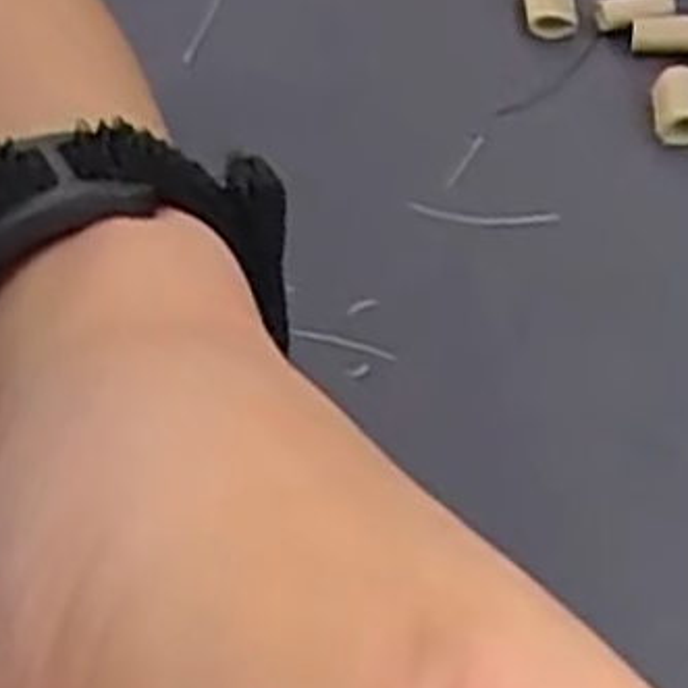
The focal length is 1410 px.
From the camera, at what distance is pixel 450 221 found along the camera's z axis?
0.333 meters

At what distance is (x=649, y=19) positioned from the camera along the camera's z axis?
0.367 meters

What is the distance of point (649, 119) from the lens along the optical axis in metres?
0.351

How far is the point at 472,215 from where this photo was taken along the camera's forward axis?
0.330 metres

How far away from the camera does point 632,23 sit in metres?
0.371
